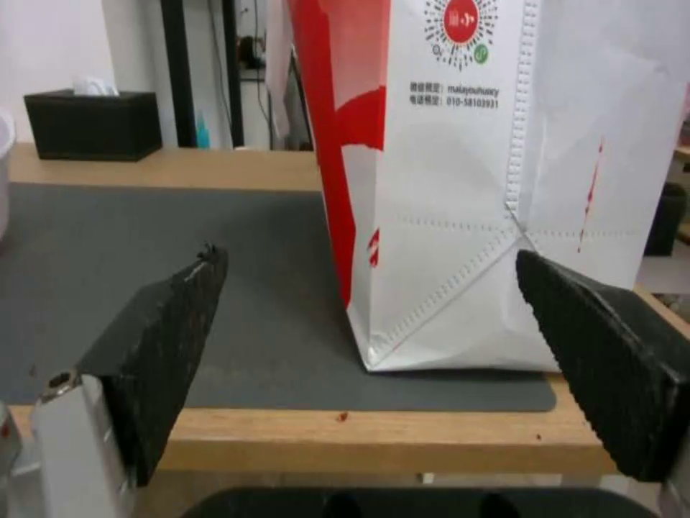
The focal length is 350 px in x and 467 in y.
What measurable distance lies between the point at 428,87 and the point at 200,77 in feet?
3.687

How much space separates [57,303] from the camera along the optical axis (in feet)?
1.123

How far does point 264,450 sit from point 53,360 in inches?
7.45

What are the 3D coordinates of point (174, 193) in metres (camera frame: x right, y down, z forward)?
(-0.289, -0.080, 0.587)

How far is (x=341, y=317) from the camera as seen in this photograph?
337 millimetres

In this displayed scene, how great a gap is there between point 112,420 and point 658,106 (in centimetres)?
31.0

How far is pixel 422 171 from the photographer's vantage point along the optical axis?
238 mm

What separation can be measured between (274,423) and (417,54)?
21.1cm

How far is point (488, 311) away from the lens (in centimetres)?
26.2

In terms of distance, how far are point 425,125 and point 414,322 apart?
109 millimetres

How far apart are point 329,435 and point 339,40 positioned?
20.8 centimetres

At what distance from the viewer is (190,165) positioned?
71.8cm

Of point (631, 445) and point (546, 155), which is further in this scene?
point (546, 155)

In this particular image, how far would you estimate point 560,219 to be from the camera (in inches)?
9.53

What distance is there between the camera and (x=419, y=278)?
0.842ft

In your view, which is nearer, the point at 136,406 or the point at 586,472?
the point at 136,406

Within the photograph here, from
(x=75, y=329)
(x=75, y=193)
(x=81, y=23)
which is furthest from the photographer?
(x=81, y=23)

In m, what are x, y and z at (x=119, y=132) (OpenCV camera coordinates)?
(-0.460, -0.189, 0.706)

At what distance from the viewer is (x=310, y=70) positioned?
283 mm

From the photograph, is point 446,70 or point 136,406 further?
point 446,70

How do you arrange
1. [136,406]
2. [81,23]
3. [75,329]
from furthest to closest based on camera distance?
1. [81,23]
2. [75,329]
3. [136,406]

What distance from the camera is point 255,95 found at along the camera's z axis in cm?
185.7

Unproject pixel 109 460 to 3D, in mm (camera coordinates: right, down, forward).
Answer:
(-42, 27, 62)
